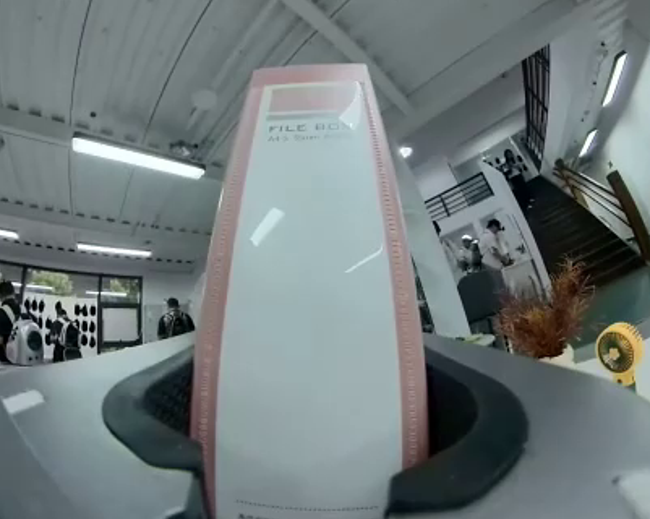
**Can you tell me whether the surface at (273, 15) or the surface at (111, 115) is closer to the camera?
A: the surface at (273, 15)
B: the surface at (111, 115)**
A

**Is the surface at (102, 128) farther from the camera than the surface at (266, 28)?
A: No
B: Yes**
B

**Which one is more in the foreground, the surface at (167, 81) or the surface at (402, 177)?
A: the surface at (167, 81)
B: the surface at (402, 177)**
A

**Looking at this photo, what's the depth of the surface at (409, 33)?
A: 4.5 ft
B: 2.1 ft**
A

